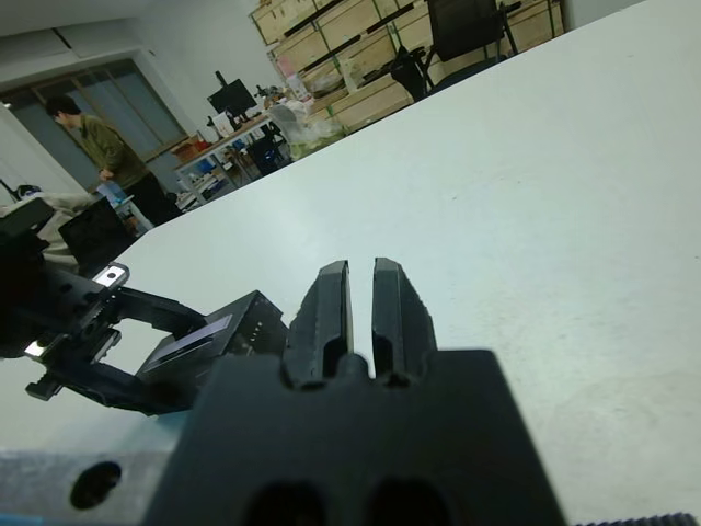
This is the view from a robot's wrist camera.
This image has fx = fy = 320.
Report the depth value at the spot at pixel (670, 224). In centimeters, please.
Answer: 16 cm
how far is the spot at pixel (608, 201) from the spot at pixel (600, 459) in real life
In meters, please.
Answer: 0.15 m
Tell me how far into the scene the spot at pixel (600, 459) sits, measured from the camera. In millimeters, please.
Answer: 105 mm
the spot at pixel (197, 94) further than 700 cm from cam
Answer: Nope
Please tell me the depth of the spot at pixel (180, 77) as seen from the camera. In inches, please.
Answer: 160 in
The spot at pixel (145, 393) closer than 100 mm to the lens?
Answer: Nope
